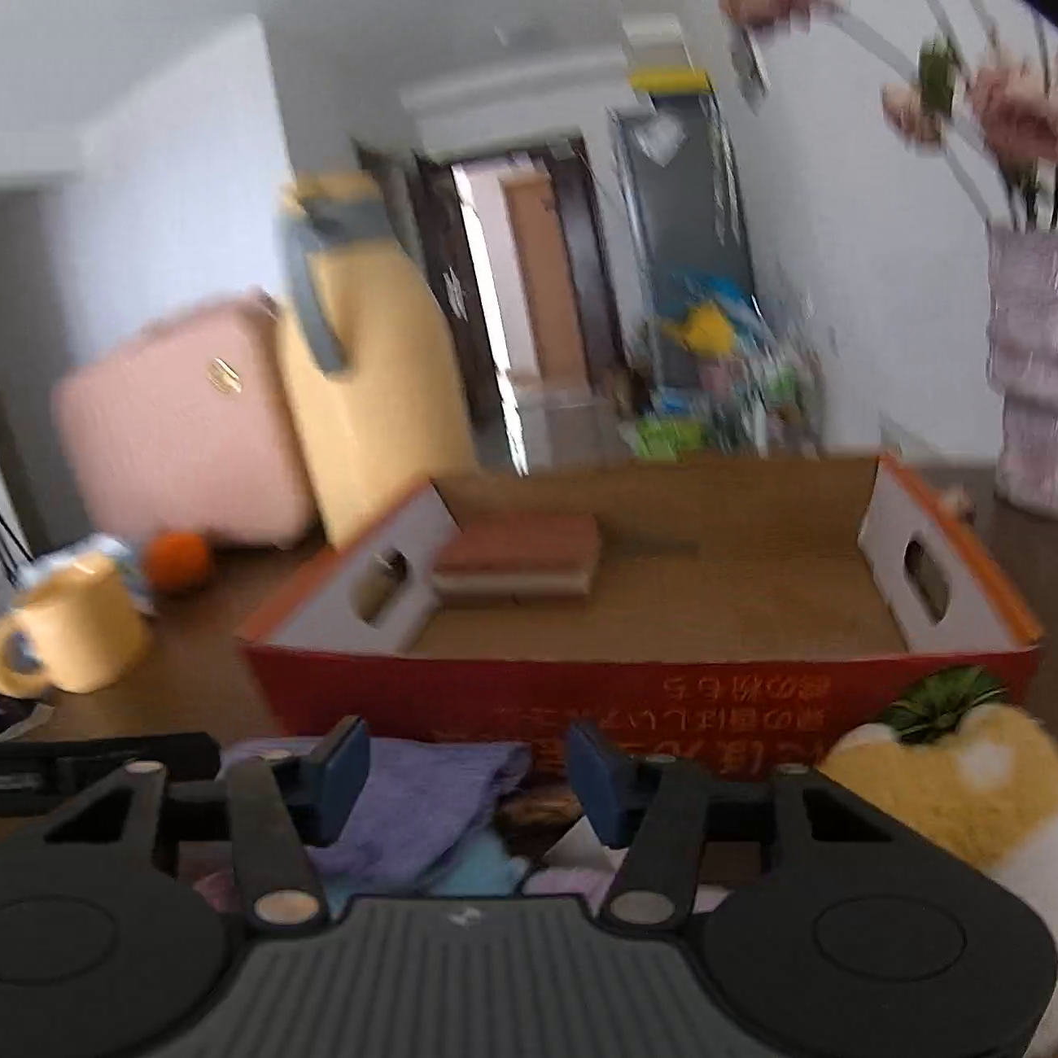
### If you stood behind the lens, would the yellow mug be on your right compared to the reddish-brown book? Format: JSON
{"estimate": "no"}

### Moving a pointer rightward across the image, is the reddish-brown book reached after the yellow mug? Format: JSON
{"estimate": "yes"}

